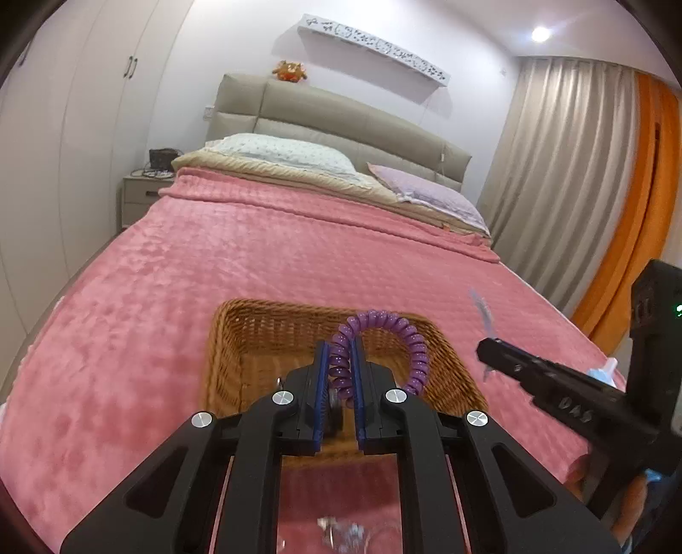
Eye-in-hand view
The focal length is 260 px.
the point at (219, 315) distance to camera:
25.2 cm
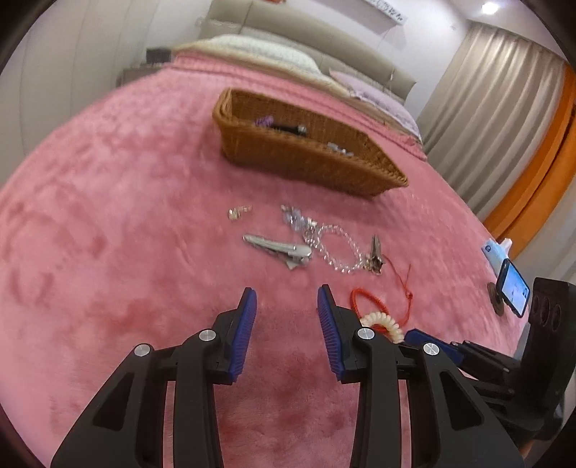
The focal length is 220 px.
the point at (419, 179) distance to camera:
65.8 cm
